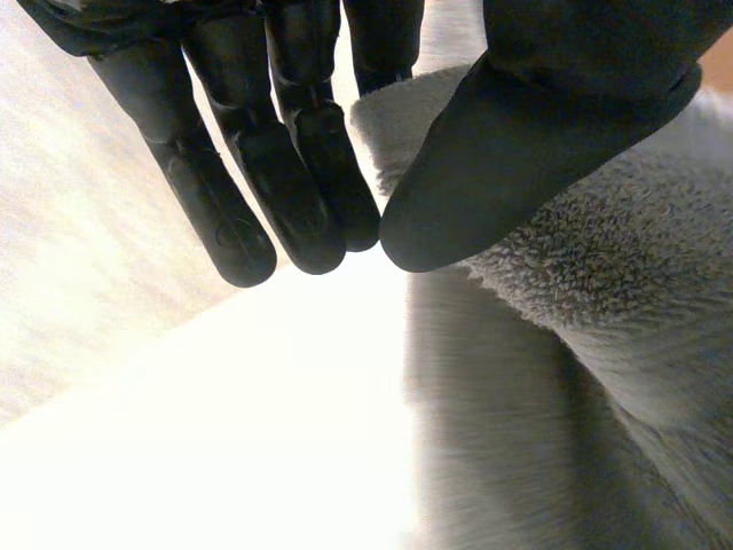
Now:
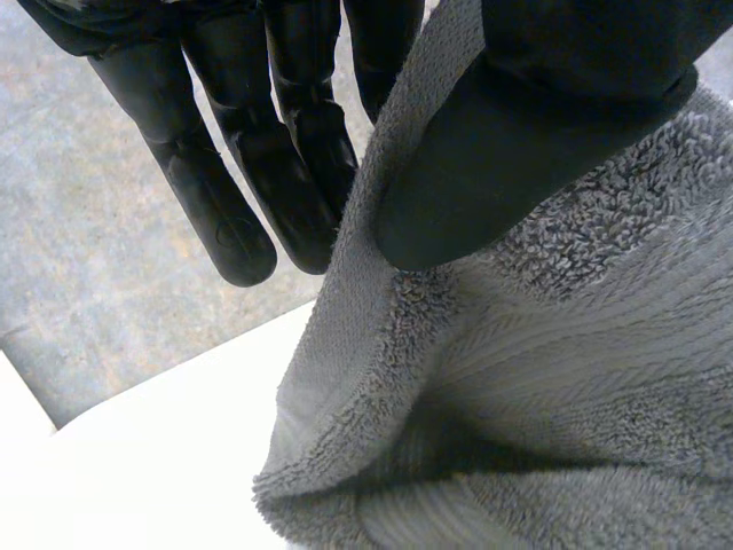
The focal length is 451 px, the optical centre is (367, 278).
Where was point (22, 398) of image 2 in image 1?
out of view
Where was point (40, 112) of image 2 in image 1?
out of view
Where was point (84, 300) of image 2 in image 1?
out of view
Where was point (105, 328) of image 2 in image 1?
out of view
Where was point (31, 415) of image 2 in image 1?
out of view
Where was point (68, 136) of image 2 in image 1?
out of view
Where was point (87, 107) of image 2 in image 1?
out of view
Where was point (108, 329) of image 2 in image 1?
out of view
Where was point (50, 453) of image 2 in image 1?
out of view
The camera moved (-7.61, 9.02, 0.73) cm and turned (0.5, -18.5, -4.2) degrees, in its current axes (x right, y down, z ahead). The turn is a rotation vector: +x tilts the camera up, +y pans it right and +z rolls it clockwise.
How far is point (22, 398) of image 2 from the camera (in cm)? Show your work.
In image 1: out of view, so can't triangulate
Estimated depth: about 55.4 cm
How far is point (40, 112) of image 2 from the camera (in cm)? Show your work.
In image 1: out of view, so can't triangulate
Estimated depth: about 54.0 cm
